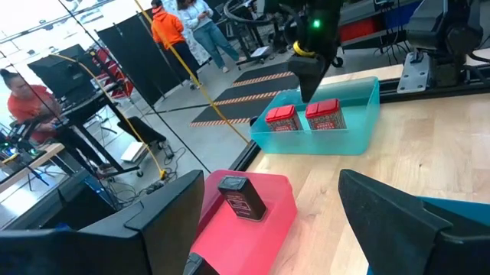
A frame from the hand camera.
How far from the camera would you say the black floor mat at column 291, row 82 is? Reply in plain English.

The black floor mat at column 291, row 82 sits 125.3 in from the camera.

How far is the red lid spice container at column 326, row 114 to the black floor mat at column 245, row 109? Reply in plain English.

The red lid spice container at column 326, row 114 and the black floor mat at column 245, row 109 are 106.0 in apart.

